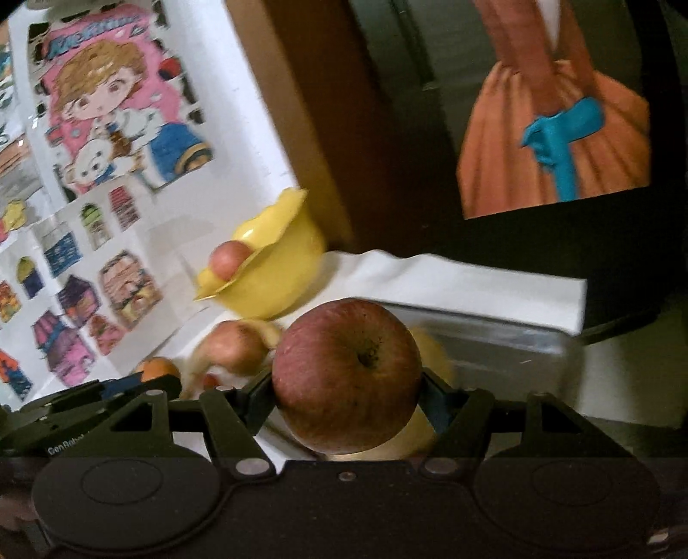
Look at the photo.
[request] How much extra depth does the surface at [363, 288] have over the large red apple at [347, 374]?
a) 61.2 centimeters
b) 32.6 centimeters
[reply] b
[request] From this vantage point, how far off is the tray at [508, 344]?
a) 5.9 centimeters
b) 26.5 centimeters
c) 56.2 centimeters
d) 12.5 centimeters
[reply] b
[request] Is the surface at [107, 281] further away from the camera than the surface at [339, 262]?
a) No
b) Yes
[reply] a
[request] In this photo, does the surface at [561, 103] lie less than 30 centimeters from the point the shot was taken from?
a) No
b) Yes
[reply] a
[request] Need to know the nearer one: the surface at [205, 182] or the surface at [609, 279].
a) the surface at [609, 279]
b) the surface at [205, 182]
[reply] b
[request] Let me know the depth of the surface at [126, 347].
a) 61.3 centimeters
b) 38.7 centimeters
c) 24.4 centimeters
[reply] b
